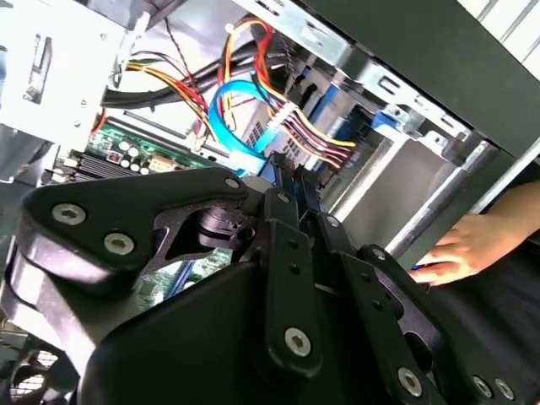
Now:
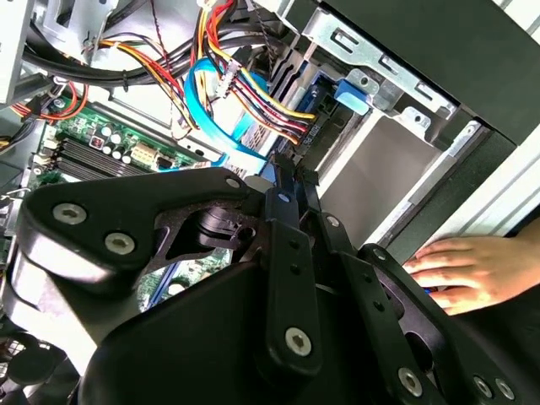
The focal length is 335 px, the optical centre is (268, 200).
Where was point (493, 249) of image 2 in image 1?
[472, 226]
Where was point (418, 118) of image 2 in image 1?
[437, 139]
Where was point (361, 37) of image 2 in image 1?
[403, 82]
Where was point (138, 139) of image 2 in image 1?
[154, 150]
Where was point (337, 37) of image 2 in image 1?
[382, 83]
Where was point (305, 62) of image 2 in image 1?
[332, 86]
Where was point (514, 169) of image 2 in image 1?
hidden
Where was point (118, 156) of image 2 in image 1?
[136, 168]
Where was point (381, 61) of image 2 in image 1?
[416, 99]
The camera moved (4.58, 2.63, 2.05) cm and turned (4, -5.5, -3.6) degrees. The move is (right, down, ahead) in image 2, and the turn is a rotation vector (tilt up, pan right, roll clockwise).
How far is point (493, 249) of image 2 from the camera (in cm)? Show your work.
Match in image 1: (472, 226)
Lens distortion: small
Corrected for the turn = (472, 226) rotated by (-4, 5.5, 3.6) degrees = (518, 267)
Parallax in x = 518 - 493 = 25 px
Pixels from centre = 518 - 268 = 250 px
Depth = (focal length * move right - pixels from centre * move ahead) / parallax = (335 * 4.58 - 250 * 2.05) / 25 = (1534.3 - 512.5) / 25 = 1021.8 / 25 = 40.9 cm
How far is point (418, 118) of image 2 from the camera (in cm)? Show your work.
Match in image 1: (437, 139)
Lens distortion: small
Corrected for the turn = (437, 139) rotated by (-4, 5.5, 3.6) degrees = (481, 172)
Parallax in x = 481 - 418 = 63 px
Pixels from centre = 481 - 268 = 213 px
Depth = (focal length * move right - pixels from centre * move ahead) / parallax = (335 * 4.58 - 213 * 2.05) / 63 = (1534.3 - 436.65) / 63 = 1097.65 / 63 = 17.4 cm
